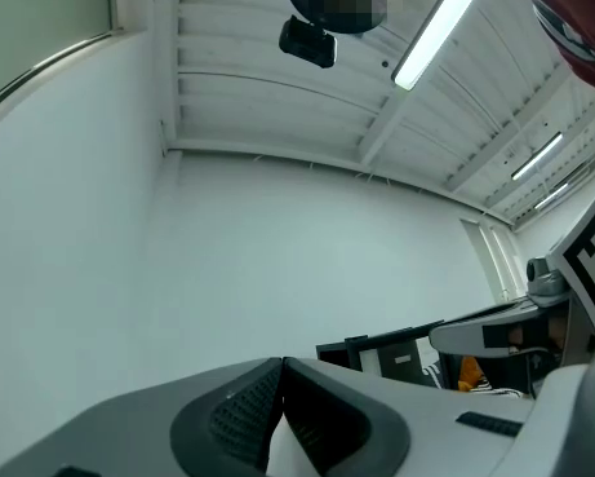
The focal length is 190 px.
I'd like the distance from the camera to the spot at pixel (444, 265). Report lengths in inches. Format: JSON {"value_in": 87.0}
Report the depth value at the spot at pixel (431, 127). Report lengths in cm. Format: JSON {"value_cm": 193.5}
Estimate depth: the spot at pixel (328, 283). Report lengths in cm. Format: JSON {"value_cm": 155.2}
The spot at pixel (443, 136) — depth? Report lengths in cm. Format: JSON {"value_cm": 201.1}
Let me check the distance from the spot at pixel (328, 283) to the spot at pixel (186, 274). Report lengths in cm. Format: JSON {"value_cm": 109.2}
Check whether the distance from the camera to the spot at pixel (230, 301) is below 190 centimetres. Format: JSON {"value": true}
